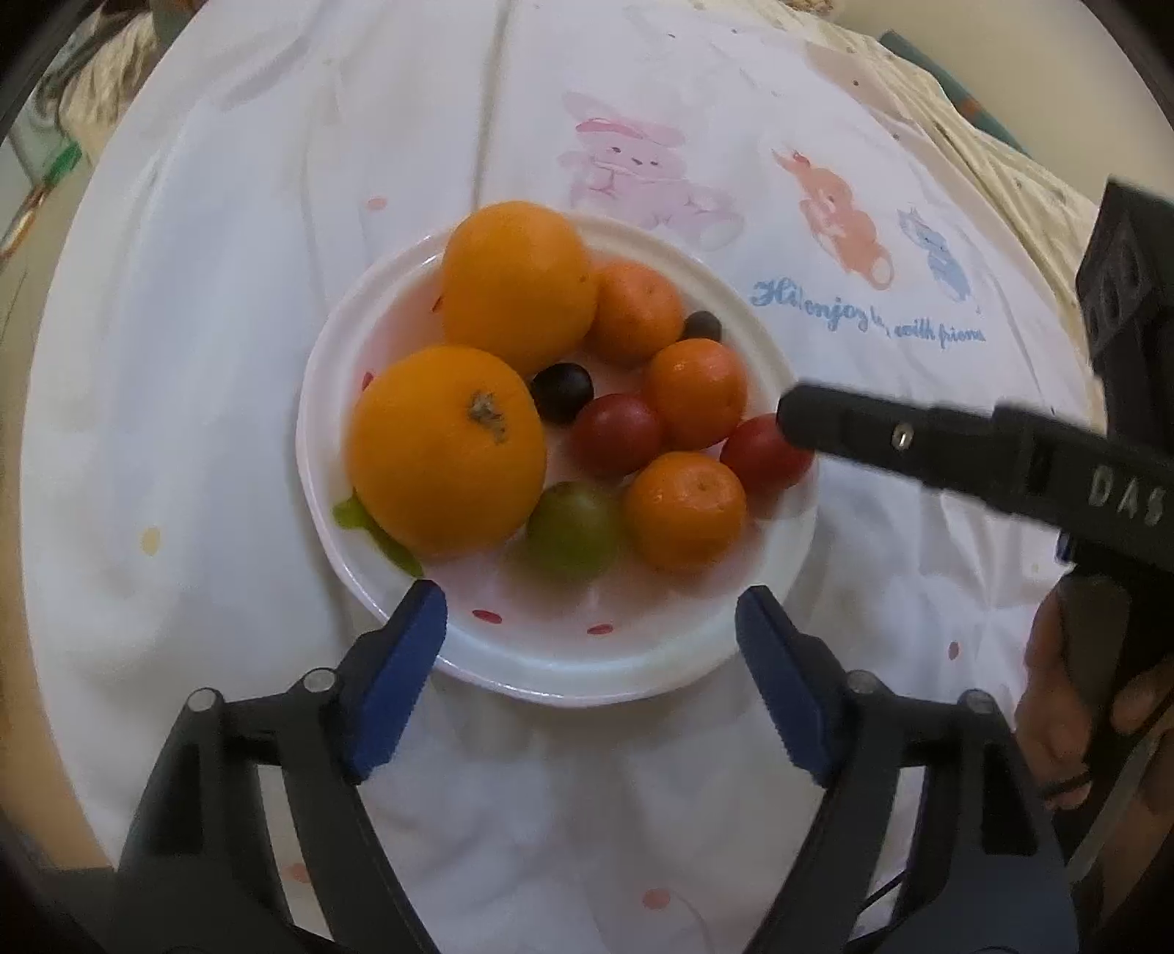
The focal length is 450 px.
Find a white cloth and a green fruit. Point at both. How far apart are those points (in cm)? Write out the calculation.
White cloth: at (642, 826), depth ≈ 12.7 cm
Green fruit: at (577, 525), depth ≈ 14.0 cm
Offset in the image plane ≈ 11.6 cm
Depth offset = 14.0 − 12.7 = 1.3 cm
Total distance = √(offset in the image plane² + depth offset²) = √(11.6² + 1.3²) = 11.7 cm
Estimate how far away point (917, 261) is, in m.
0.289
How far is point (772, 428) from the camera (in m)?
0.160
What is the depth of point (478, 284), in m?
0.129
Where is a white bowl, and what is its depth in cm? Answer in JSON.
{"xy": [548, 650], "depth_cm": 13.0}
